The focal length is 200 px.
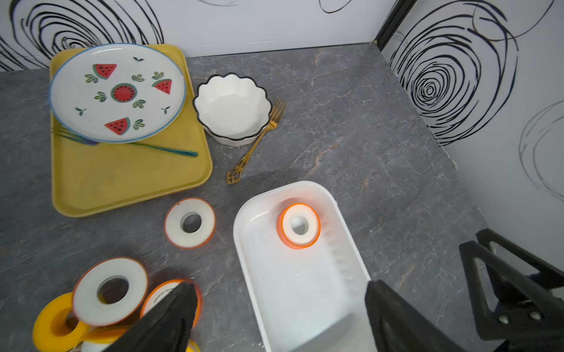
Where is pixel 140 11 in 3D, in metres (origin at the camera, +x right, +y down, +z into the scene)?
(-0.256, -0.287, 0.361)

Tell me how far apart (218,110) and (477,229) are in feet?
1.990

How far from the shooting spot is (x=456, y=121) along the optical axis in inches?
20.03

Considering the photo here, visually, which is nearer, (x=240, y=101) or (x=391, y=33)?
(x=240, y=101)

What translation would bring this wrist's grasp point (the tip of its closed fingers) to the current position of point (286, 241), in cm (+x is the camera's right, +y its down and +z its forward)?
(1.0, 4.5, 22.0)

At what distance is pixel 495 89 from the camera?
43.2cm

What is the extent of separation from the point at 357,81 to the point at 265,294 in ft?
1.692

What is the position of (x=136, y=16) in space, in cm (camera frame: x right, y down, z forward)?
(-26.6, -28.1, 36.5)

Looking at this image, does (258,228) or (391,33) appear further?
(391,33)

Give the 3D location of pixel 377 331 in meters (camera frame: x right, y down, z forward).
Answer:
(0.042, 0.062, 0.085)

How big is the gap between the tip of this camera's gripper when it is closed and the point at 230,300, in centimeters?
24.4

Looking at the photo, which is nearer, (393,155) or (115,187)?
(115,187)

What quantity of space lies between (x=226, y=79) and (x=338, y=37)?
378mm

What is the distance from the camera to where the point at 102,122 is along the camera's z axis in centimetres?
33.2

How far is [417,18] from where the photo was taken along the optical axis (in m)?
0.532

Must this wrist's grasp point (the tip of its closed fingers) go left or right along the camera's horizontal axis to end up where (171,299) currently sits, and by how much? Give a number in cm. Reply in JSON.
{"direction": "left", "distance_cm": 4.4}

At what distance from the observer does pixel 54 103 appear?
31.5cm

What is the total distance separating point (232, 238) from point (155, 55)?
36.8cm

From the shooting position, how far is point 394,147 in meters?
0.470

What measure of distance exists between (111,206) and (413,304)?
1.712 ft

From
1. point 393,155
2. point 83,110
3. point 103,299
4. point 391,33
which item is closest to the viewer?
point 103,299

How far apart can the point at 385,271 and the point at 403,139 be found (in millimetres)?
299

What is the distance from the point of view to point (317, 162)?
0.409 m

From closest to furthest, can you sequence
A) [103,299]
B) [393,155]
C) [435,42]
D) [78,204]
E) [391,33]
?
[103,299], [78,204], [393,155], [435,42], [391,33]

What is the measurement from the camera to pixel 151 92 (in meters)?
0.370

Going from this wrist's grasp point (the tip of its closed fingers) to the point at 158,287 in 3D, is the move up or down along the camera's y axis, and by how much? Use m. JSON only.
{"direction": "down", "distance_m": 0.085}

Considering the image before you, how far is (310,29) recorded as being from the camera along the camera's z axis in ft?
1.672
